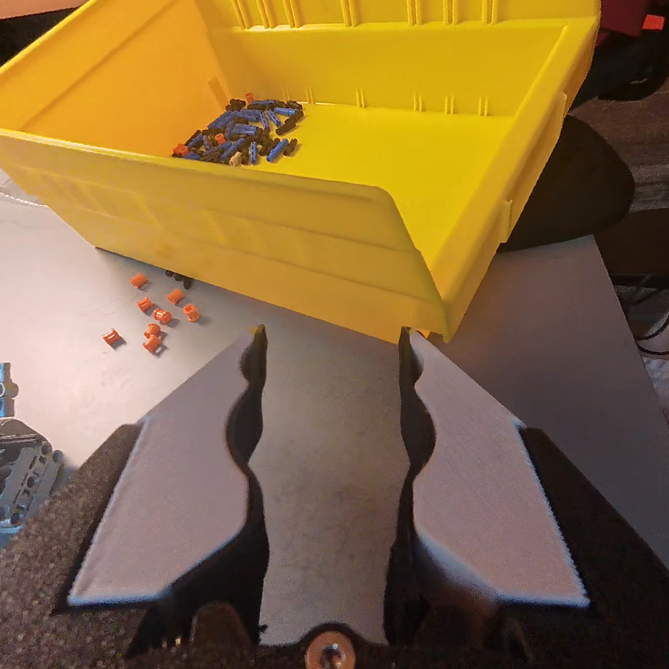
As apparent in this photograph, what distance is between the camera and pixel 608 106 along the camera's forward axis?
1801mm

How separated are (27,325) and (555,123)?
0.33 m

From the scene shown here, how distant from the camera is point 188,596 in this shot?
60 mm

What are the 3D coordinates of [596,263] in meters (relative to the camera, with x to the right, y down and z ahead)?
(0.147, -0.038, 0.251)

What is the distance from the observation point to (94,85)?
12.50 inches

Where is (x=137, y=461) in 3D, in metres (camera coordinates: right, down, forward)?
(-0.038, 0.025, 0.083)

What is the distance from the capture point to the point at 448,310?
0.561 ft

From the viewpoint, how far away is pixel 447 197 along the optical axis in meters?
0.27

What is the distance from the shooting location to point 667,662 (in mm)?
51

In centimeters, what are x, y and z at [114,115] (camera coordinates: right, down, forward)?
(-15.6, -15.2, 33.1)

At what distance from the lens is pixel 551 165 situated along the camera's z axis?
28.4 centimetres

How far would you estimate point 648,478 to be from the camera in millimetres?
170

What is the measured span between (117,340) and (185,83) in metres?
0.23

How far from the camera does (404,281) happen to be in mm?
165

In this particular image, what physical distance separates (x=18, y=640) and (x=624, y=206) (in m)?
0.32
